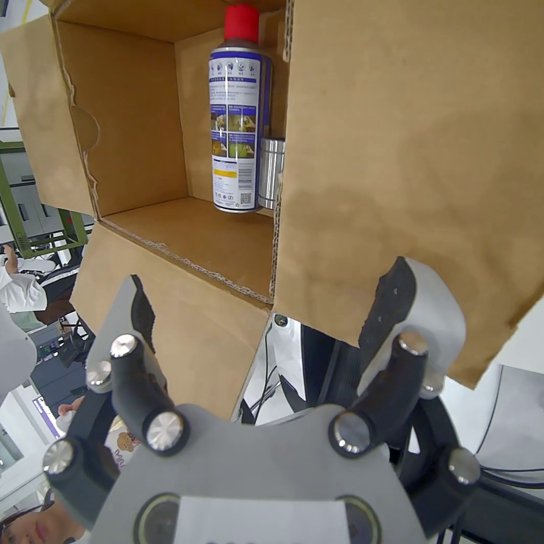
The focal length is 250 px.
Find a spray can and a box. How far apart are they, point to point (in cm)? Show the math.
Spray can: pixel (239, 128), depth ≈ 24.0 cm
Box: pixel (145, 128), depth ≈ 34.1 cm
Offset in the image plane ≈ 15.6 cm
Depth offset = 34.1 - 24.0 = 10.1 cm
Total distance = sqrt(offset in the image plane^2 + depth offset^2) = sqrt(15.6^2 + 10.1^2) = 18.6 cm
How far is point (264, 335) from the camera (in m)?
0.178
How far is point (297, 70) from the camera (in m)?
0.107
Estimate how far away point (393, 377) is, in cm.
6.6
